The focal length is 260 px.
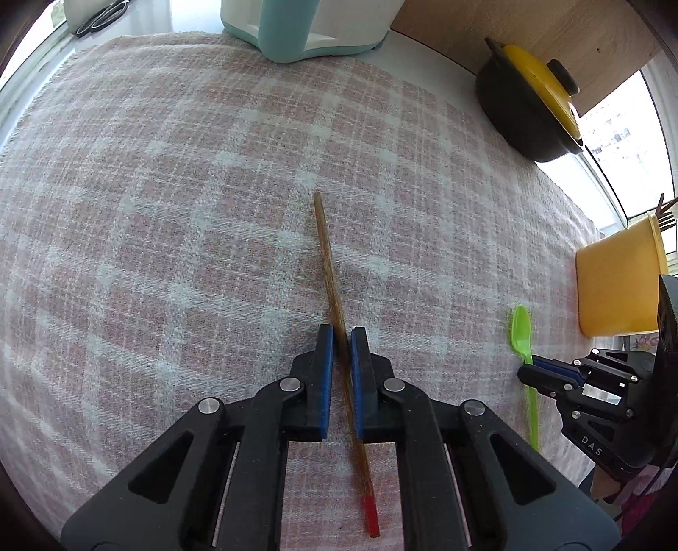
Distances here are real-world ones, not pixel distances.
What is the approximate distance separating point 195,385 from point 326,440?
0.071m

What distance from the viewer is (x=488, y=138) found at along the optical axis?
216 mm

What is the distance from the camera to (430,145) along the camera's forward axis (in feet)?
0.592

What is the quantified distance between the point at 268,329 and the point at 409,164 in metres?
0.139

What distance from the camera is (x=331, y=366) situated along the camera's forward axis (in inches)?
3.63

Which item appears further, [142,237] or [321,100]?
[321,100]

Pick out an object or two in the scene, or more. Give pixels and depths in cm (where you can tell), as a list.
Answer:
- pink-and-white plaid cloth (178,237): 11.3 cm
- teal-and-white appliance (305,30)
- wooden chopstick (328,263): 13.5 cm
- orange-yellow container (618,288)

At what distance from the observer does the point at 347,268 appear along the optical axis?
5.42 inches

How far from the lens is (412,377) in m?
0.137

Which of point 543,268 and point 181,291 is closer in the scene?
point 181,291

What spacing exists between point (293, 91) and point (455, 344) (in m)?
0.203

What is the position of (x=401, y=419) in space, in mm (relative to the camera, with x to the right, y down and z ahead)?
(18, 45, 66)

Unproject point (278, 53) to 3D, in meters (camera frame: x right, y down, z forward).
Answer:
(-0.041, -0.144, 0.128)

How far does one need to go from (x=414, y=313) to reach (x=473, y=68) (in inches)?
14.46

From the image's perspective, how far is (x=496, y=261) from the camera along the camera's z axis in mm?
178

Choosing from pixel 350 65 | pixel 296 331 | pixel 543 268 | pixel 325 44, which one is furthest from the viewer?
pixel 543 268

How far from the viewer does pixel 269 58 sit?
0.457ft

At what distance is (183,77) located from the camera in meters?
0.129
